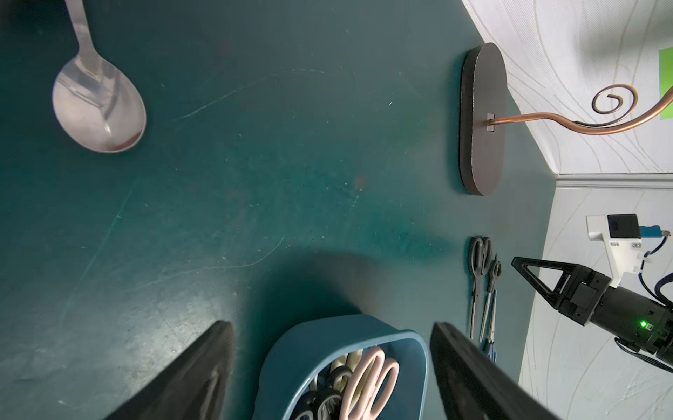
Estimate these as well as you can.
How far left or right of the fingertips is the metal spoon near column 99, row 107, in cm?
11.8 centimeters to the left, roughly.
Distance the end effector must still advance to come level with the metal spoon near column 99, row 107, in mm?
About 64 millimeters.
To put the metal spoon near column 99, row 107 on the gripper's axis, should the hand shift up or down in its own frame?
It's up.
